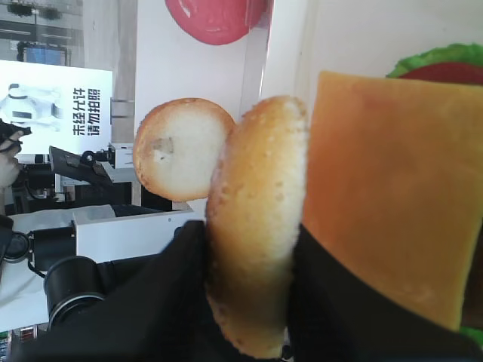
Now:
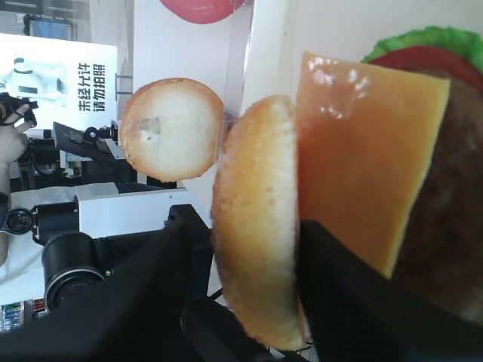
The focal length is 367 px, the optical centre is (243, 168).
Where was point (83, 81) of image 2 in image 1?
[78, 106]
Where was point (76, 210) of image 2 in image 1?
[73, 235]
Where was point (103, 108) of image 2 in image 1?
[98, 132]
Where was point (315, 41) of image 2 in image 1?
[330, 61]
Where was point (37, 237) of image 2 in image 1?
[32, 263]
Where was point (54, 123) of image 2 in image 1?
[51, 147]
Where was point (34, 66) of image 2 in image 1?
[28, 92]
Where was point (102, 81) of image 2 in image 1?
[97, 105]
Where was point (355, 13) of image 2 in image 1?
[370, 34]
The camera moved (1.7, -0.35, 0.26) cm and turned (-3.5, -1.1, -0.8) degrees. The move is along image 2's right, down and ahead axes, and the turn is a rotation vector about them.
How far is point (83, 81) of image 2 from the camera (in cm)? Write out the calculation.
Match in image 1: (78, 106)
Lens distortion: small
With the camera's turn undone = (78, 106) rotated by (3.5, 1.1, 0.8) degrees = (85, 81)
Disparity in x = 85 - 83 = 2 px, too small to triangulate
Depth ≈ 292.9 cm
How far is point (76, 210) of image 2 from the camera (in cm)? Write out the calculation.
Match in image 1: (73, 235)
Lens distortion: small
With the camera's turn undone = (73, 235) rotated by (3.5, 1.1, 0.8) degrees = (82, 209)
Disparity in x = 82 - 76 = 6 px, too small to triangulate
Depth ≈ 96.0 cm
